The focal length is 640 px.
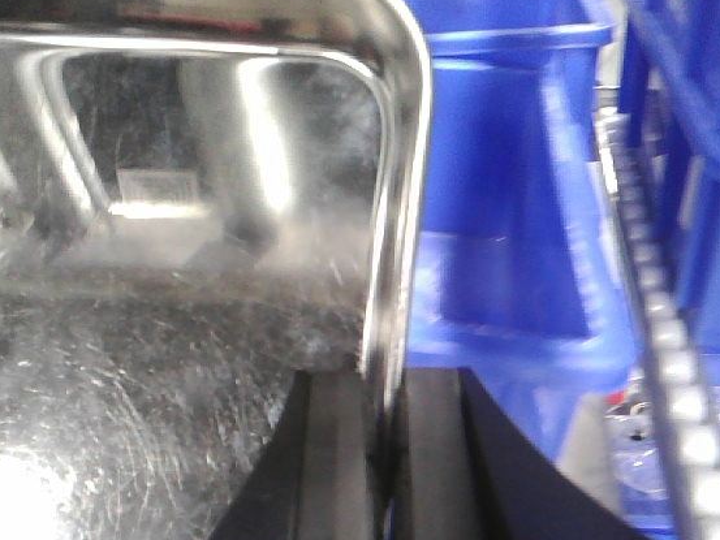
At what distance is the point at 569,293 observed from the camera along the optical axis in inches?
12.99

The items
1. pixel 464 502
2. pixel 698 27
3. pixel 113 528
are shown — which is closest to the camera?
pixel 464 502

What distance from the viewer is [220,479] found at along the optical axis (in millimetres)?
157

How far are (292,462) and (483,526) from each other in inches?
1.07

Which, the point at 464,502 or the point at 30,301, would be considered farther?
the point at 30,301

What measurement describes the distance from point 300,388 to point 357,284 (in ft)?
0.20

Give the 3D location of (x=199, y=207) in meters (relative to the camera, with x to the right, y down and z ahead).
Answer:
(-0.048, -0.019, 0.194)

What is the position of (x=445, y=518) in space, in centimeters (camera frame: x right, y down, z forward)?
(1.1, 3.3, 8.7)

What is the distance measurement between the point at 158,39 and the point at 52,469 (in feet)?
0.39

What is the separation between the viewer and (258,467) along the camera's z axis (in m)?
0.09

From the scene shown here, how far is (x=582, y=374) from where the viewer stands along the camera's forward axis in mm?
267

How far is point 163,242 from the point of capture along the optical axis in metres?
0.19

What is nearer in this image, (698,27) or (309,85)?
(309,85)

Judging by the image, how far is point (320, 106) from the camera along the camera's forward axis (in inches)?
7.06

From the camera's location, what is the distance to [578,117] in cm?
54.8

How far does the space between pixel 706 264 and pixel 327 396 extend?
0.44m

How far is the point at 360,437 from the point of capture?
3.92 inches

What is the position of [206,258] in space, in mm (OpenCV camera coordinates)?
(-45, -4, 189)

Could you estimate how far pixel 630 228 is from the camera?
639 mm

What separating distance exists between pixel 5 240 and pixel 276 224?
85mm

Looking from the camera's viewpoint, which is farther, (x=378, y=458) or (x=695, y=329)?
(x=695, y=329)

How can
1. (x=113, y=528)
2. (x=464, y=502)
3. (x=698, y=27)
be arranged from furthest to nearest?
1. (x=698, y=27)
2. (x=113, y=528)
3. (x=464, y=502)

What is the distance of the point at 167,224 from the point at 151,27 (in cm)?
5.6
